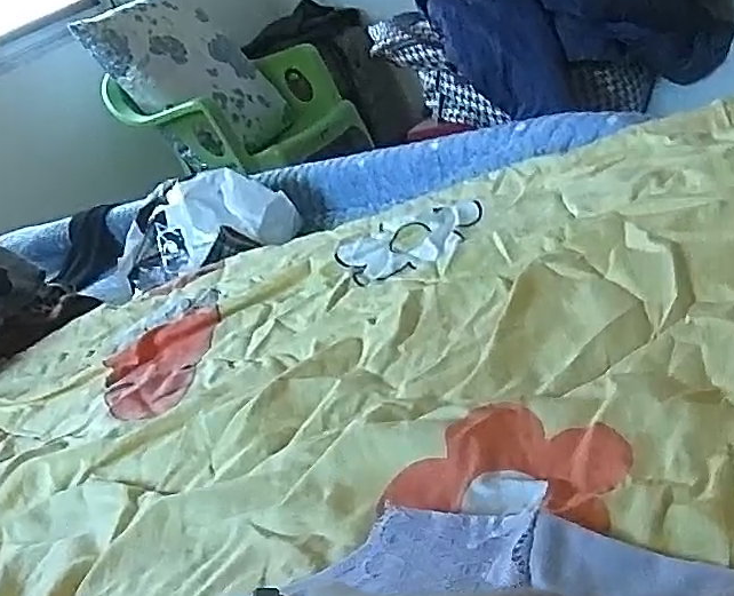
From where this photo was taken, how far away is the spot at (218, 44)?
A) 2.23 m
B) 1.01 m
C) 1.50 m
A)

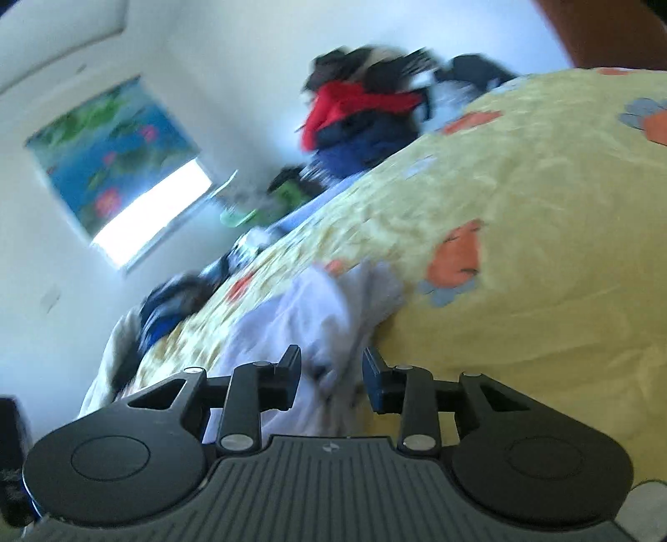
From where this photo was taken, how far away is the spot at (180, 350)?
A) 0.62 m
B) 0.22 m
C) 0.13 m
D) 0.37 m
A)

